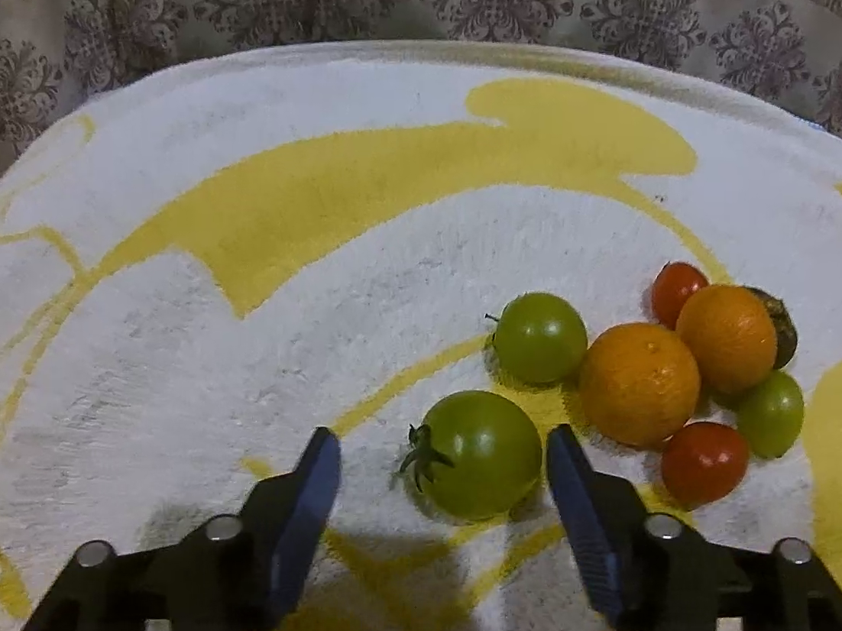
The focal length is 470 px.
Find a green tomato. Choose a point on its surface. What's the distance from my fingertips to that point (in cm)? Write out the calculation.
Where the fingertips would meet: pixel (442, 438), depth ~ 13.1 cm
Green tomato: pixel (475, 451), depth ~ 11.2 cm
Forward = object depth - fingertip depth = 11.2 - 13.1 = -1.9 cm
Right of the fingertips ~ 0.8 cm
Down from the fingertips ~ -0.2 cm
Total distance = sqrt(forward**2 + right**2 + down**2) = sqrt((-1.9)**2 + 0.8**2 + (-0.2)**2) = 2.1 cm
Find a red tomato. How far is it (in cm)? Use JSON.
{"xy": [704, 461], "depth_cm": 11.8}
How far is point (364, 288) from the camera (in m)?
0.17
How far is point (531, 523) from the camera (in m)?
0.12
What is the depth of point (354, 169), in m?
0.21
